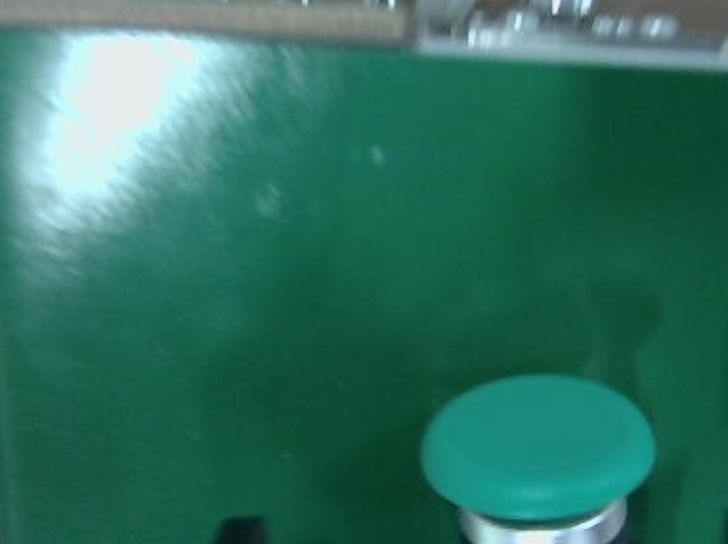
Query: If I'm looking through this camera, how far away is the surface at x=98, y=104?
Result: The camera is separated from the surface at x=98, y=104 by 14.8 centimeters.
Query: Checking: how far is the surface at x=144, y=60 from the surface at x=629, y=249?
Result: The distance of the surface at x=144, y=60 from the surface at x=629, y=249 is about 9.0 centimeters.
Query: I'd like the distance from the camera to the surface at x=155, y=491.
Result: Seen from the camera, the surface at x=155, y=491 lies at a depth of 17.0 centimeters.
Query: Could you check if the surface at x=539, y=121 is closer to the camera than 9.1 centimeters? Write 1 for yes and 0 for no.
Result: 0
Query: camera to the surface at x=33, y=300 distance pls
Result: The camera is separated from the surface at x=33, y=300 by 15.9 centimeters.
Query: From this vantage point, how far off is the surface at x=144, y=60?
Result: Relative to the camera, the surface at x=144, y=60 sits at a depth of 14.5 centimeters.
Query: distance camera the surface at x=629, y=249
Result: Seen from the camera, the surface at x=629, y=249 lies at a depth of 15.7 centimeters.
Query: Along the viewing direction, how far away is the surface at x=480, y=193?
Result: Looking through the camera, the surface at x=480, y=193 is about 15.3 centimeters away.
